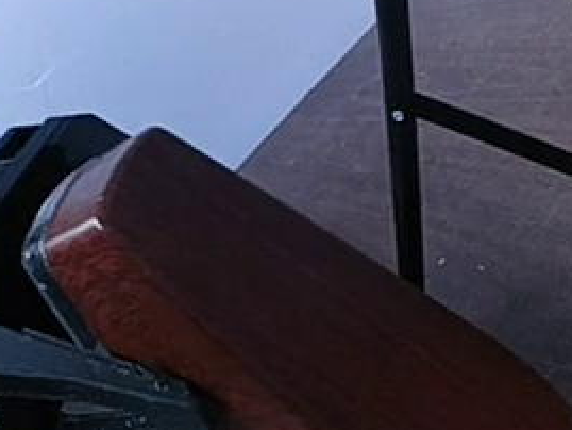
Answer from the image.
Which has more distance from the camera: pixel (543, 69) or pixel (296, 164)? pixel (296, 164)
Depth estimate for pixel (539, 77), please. 51.8 centimetres
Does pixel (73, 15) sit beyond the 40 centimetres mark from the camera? yes
